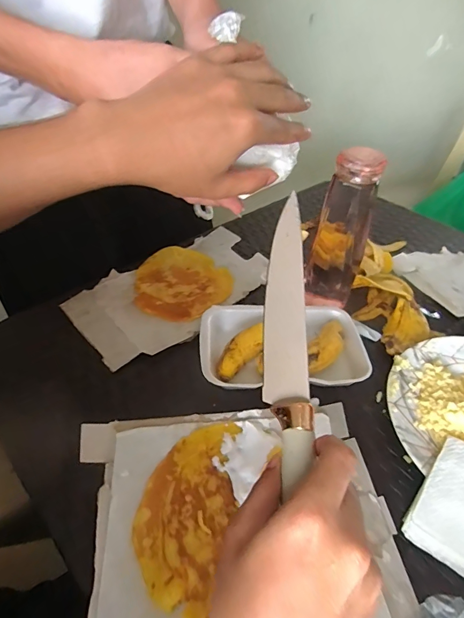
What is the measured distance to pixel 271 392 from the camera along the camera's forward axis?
10.88 inches

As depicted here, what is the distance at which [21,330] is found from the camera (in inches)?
17.85

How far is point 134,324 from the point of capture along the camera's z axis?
0.47 meters

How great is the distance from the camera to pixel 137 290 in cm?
51.3

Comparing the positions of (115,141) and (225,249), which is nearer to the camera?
(115,141)

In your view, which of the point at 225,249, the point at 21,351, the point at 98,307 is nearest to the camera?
the point at 21,351

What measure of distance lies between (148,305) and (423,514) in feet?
1.17

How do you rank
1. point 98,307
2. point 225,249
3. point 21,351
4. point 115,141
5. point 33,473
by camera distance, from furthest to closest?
point 225,249 → point 98,307 → point 21,351 → point 33,473 → point 115,141

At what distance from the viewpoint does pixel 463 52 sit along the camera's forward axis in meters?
1.36

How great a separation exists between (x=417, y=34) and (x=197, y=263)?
4.196ft

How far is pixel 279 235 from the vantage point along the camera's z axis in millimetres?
316

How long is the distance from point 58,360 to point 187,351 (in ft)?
0.46

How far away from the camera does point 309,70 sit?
1287 mm

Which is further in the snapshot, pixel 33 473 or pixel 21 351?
pixel 21 351

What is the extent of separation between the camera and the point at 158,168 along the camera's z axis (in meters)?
0.26

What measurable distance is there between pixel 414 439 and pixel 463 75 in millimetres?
1599

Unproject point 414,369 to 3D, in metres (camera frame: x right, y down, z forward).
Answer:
(0.197, 0.065, 0.420)

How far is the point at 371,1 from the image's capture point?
3.761 feet

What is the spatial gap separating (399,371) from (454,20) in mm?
1427

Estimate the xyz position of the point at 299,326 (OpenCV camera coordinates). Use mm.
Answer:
(50, 13, 287)

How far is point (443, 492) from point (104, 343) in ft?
1.18

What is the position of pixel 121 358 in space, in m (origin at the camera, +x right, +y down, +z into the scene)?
(-0.122, 0.054, 0.429)

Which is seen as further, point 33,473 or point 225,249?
point 225,249
